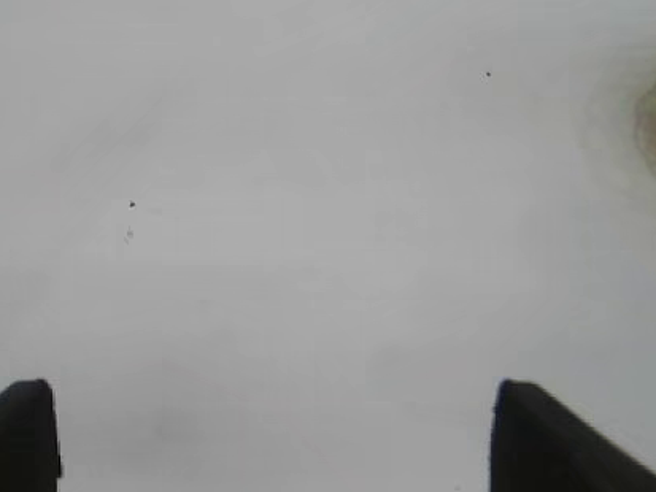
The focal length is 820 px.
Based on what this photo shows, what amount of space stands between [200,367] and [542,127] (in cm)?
23.1

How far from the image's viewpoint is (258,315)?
381mm

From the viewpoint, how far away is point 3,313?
37.5 cm

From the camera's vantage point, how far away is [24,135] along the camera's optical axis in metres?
0.440

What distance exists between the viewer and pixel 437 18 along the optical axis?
50.9 cm

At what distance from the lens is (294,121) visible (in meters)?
0.454

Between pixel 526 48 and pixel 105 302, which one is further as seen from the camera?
pixel 526 48

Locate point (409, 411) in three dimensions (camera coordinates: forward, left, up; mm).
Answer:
(357, -35, -72)

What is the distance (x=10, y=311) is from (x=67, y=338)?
0.106 ft

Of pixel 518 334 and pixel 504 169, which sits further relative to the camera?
pixel 504 169

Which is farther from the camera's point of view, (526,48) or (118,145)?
(526,48)

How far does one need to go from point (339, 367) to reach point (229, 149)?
141mm

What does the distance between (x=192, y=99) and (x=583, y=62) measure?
0.746 feet

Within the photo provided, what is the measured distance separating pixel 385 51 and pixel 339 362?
20.9 centimetres

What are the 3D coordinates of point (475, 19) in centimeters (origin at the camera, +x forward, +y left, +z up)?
(51.0, -8.9, 13.8)

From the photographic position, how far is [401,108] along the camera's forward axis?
18.22 inches

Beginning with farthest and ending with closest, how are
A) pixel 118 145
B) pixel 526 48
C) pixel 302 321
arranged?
1. pixel 526 48
2. pixel 118 145
3. pixel 302 321

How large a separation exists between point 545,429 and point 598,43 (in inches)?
17.35

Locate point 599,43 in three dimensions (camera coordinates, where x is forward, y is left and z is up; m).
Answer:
(0.501, -0.160, 0.120)

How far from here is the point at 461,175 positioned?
436 millimetres

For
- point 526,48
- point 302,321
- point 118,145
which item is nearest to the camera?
point 302,321

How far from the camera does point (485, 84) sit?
47.7 cm

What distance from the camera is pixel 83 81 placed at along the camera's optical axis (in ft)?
1.529
